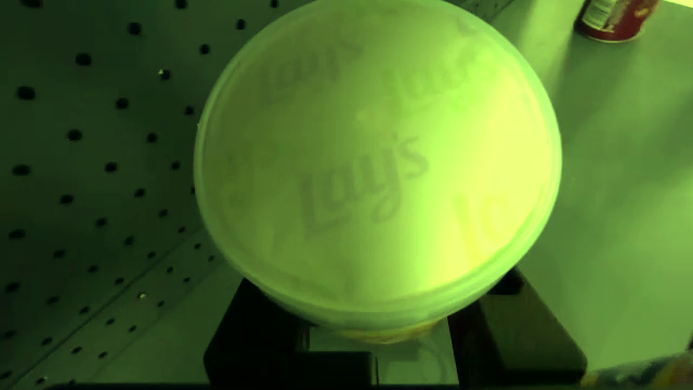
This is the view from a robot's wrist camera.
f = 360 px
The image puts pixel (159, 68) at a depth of 19.0 centimetres.
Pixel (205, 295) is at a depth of 29.2 centimetres.
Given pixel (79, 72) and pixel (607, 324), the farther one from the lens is pixel (607, 324).
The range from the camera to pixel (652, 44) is 37.4 centimetres.
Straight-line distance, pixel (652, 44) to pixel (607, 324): 32.7 centimetres.
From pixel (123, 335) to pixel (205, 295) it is 6.4 centimetres.
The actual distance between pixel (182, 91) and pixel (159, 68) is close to 1.8 centimetres.
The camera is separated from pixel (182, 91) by 20.5 centimetres.
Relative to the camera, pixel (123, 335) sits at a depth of 27.1 centimetres.
